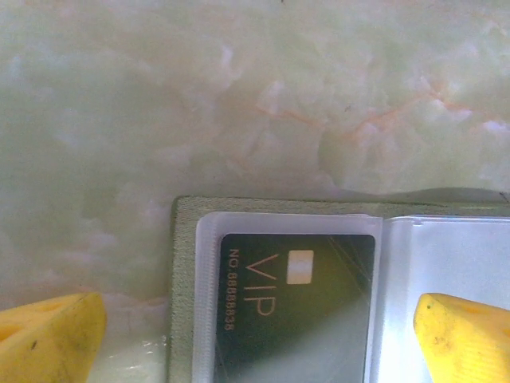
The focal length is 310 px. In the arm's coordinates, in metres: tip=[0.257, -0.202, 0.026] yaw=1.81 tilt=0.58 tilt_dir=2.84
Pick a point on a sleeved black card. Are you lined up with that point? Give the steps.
Sleeved black card: at (319, 308)
Spot straight below the gripper: (254, 285)
Offset right in the picture ~ 0.022 m
Offset up in the picture ~ -0.010 m
Picture right, in the arm's axes = (cos(yaw), sin(yaw)) = (cos(1.81), sin(1.81)) = (-0.237, 0.972)
Picture up, in the arm's axes = (-sin(yaw), cos(yaw)) = (-0.972, -0.237)
Move = offset right * picture right + offset up * picture up = 0.022 * (-0.237, 0.972) + (-0.010) * (-0.972, -0.237) = (0.005, 0.024) m
Goal = tip + move = (0.257, -0.202) + (0.005, 0.024) = (0.262, -0.178) m
Length of the move = sqrt(0.005**2 + 0.024**2) = 0.025 m
Lined up (within 0.02 m)? 0.025 >= 0.02, so no
